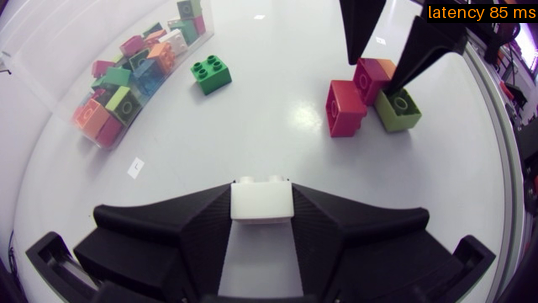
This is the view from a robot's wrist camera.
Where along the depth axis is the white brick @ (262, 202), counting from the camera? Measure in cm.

9.3 centimetres

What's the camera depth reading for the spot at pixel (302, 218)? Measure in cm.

7.7 centimetres

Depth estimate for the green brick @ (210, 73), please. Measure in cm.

17.1 centimetres

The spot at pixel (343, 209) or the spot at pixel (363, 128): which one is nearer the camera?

The spot at pixel (343, 209)

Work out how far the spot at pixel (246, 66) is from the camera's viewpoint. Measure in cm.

19.9 centimetres

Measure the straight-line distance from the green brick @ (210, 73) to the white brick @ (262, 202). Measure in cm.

13.1 centimetres

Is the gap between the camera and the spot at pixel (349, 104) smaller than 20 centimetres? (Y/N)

Y

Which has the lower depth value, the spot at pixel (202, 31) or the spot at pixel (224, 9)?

The spot at pixel (202, 31)

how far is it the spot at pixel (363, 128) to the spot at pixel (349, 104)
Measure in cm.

3.9 centimetres

